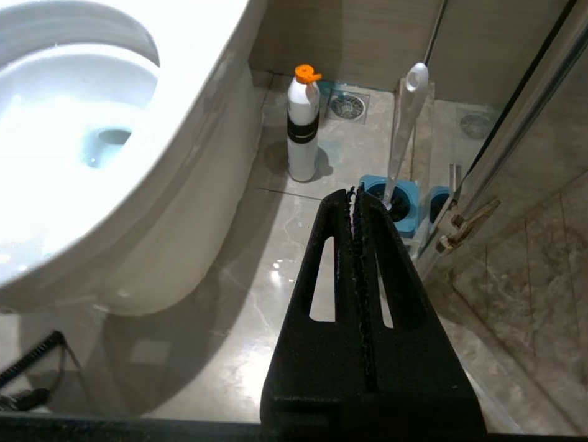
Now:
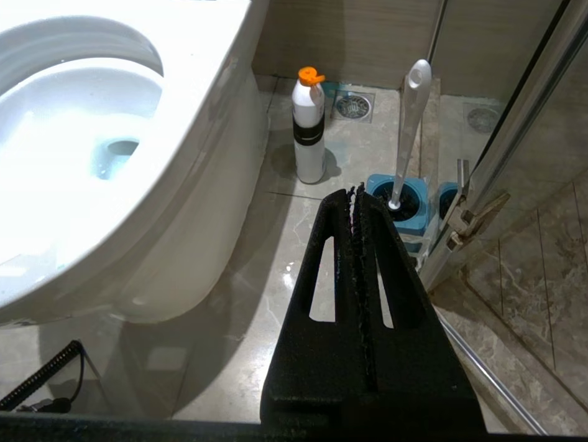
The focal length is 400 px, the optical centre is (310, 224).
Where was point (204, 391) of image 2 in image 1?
[187, 386]
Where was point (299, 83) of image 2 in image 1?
[295, 81]
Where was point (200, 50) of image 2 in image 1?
[197, 41]
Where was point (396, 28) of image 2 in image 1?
[394, 30]
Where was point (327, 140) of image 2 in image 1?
[320, 139]
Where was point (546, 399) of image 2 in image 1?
[526, 404]
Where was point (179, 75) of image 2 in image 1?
[176, 65]
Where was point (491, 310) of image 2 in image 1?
[476, 315]
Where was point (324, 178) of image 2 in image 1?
[315, 176]
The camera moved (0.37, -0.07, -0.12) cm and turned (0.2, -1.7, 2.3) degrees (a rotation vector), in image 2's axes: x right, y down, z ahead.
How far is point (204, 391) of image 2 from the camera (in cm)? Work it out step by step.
Match in image 1: (187, 386)
Lens distortion: small
Without the rotation = (187, 386) rotated by (-0.2, 1.7, -2.3) degrees = (206, 391)
Shift in x = 206 - 204 = 2 px, too small to triangulate
Depth by eye: about 68.1 cm
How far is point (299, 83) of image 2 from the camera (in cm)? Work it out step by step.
Match in image 1: (295, 81)
Lens distortion: small
Without the rotation = (295, 81) rotated by (-0.2, 1.7, -2.3) degrees = (301, 83)
Shift in x = 301 - 299 = 2 px, too small to triangulate
Depth by eye: about 68.5 cm
